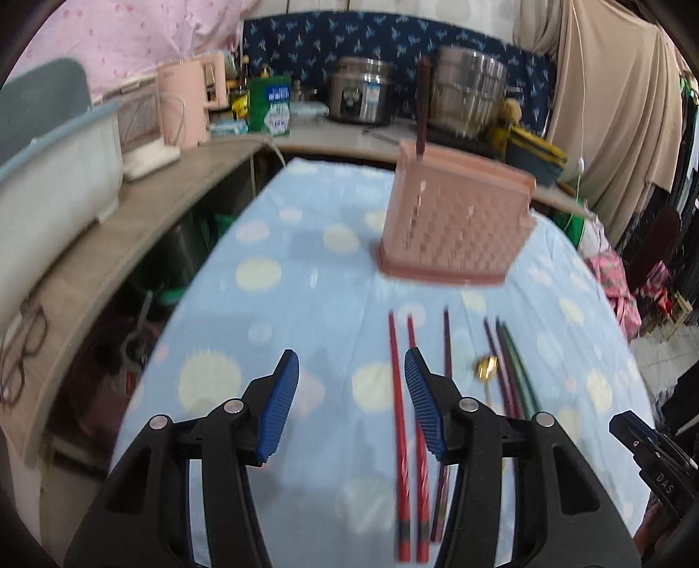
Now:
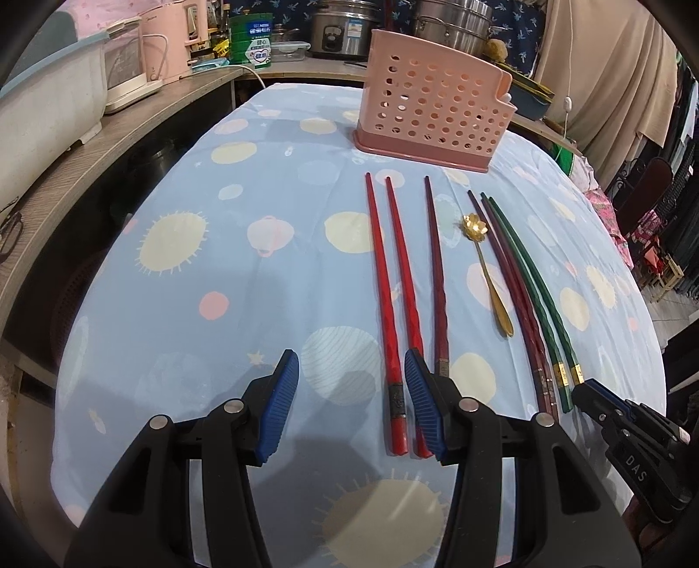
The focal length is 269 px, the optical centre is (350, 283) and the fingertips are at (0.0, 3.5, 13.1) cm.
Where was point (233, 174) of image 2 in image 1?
[260, 307]
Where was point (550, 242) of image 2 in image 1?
[555, 360]
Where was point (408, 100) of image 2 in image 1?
[434, 229]
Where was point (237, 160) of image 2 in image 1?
[262, 287]
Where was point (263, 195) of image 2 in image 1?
[292, 340]
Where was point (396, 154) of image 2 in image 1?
[418, 276]
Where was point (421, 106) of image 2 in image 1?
[446, 234]
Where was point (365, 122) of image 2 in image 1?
[390, 250]
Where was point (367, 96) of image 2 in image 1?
[393, 225]
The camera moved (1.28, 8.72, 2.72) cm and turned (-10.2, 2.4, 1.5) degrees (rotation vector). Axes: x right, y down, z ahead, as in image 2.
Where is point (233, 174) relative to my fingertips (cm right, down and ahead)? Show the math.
Same point in image 1: (260, 307)
Lens distortion: too large to triangulate
Depth ≈ 23.2 cm
Right of the camera ≈ -11.5 cm
Down from the camera ≈ -10.8 cm
From the fingertips = (right, down, depth) - fingertips = (-11.5, -10.8, 23.2) - (0.0, 3.5, 13.1) = (-11.5, -14.3, 10.1) cm
Would closing now pinch that exact spot? no
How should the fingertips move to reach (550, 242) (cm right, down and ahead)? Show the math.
Same point in image 1: (555, 360)
Lens distortion: too large to triangulate
Depth ≈ 24.1 cm
Right of the camera ≈ 22.8 cm
Down from the camera ≈ -4.7 cm
From the fingertips = (right, down, depth) - fingertips = (22.8, -4.7, 24.1) - (0.0, 3.5, 13.1) = (22.8, -8.2, 11.0) cm
Would closing now pinch that exact spot? no
